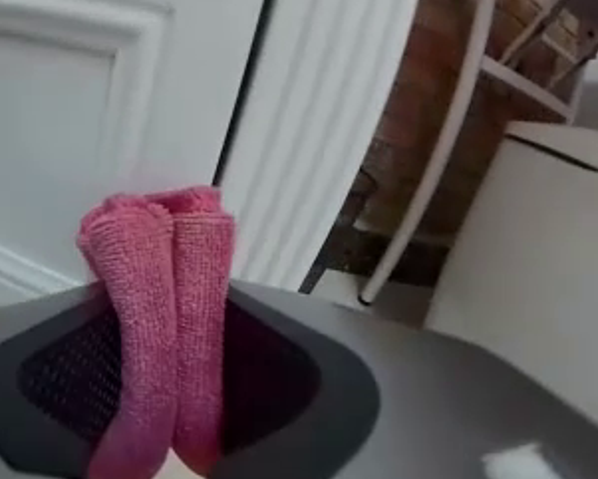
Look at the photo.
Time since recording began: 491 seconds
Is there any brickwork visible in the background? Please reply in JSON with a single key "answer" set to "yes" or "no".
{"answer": "yes"}
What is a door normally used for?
A door is normally used to close off or give access to a room or a cupboard.
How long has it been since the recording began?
It has been 491 seconds since the recording began.
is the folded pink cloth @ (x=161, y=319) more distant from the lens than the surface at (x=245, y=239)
No
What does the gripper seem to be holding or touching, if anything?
It doesn't appear to be holding anything; the two fuzzy pink finger-like shapes have nothing clearly between them.
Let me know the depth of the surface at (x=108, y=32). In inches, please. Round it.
About 3 inches
